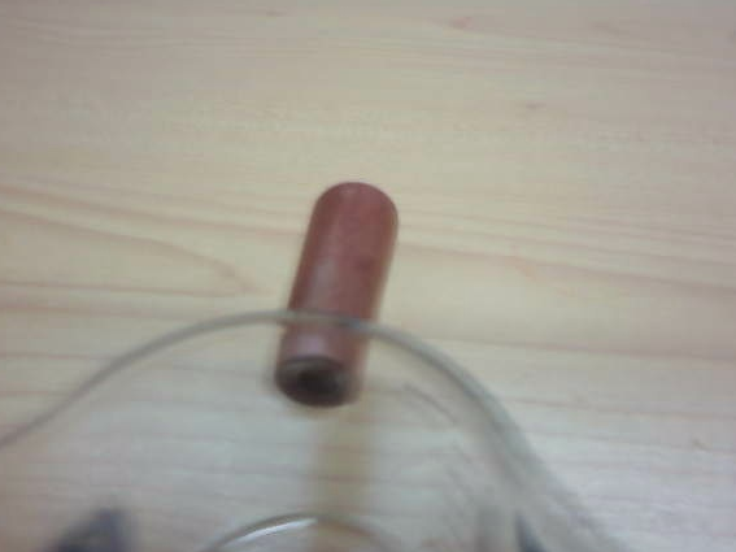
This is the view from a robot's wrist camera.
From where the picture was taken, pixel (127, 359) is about 0.144 m away.
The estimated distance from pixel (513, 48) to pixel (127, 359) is 0.216 m.
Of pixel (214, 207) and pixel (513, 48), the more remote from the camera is pixel (513, 48).
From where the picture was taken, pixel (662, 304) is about 0.157 m away.
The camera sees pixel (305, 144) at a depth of 0.213 m.
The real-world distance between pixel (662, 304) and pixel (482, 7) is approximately 0.209 m.
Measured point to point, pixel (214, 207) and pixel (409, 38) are 0.146 m apart.
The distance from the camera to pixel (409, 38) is 0.279 m.
